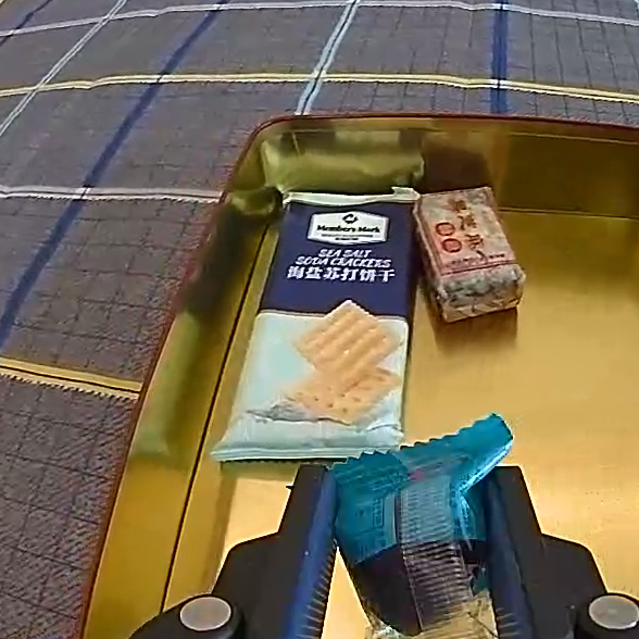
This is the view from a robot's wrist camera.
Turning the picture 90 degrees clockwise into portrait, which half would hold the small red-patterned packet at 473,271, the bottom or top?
bottom
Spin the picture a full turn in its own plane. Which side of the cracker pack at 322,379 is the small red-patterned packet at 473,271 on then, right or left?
right
